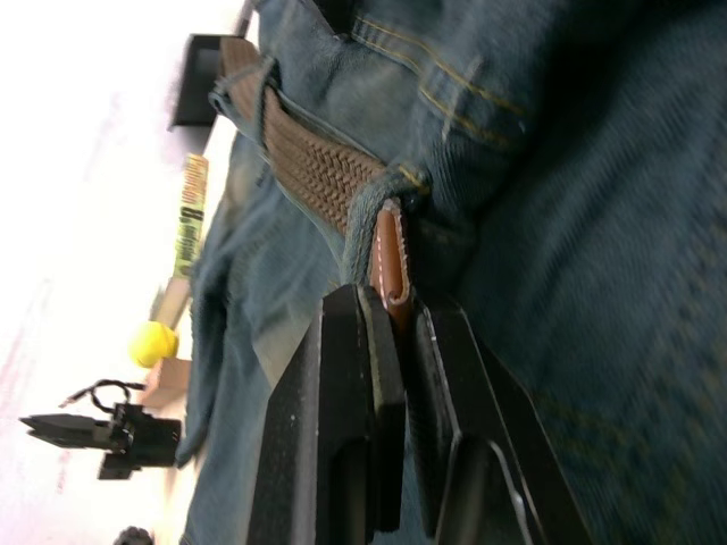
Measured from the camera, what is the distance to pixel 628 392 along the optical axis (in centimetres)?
8.1

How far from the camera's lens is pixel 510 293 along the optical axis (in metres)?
0.104

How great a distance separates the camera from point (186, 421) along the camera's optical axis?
1.326 feet

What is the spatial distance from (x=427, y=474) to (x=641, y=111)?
0.265 ft

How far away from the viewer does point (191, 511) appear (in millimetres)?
331

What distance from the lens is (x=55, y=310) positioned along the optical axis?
660 millimetres

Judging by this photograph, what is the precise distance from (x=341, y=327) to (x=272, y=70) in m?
0.216

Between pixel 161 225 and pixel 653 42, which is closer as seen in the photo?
pixel 653 42

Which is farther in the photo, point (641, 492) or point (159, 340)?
point (159, 340)

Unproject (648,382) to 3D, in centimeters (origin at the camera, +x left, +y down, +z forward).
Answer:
(-5.2, 2.0, 7.9)

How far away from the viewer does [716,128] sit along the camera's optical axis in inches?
3.07

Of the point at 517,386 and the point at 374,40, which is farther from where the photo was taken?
the point at 374,40

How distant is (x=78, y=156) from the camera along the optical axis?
0.814m

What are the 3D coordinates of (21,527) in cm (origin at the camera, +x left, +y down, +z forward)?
(39.1, 29.3, 50.9)

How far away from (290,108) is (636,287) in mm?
182

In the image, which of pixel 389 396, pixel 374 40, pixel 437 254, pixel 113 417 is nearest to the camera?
pixel 389 396

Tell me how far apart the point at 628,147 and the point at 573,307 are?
3.4 cm

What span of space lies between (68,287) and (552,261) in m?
0.772

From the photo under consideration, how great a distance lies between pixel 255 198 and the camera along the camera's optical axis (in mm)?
383

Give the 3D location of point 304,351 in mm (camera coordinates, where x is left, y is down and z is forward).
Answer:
(9, 12, 70)

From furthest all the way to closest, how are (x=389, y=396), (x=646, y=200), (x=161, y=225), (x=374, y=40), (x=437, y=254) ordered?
(x=161, y=225), (x=374, y=40), (x=437, y=254), (x=646, y=200), (x=389, y=396)

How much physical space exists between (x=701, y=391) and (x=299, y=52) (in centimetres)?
21.2

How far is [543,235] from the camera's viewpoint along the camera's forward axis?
9.9 centimetres
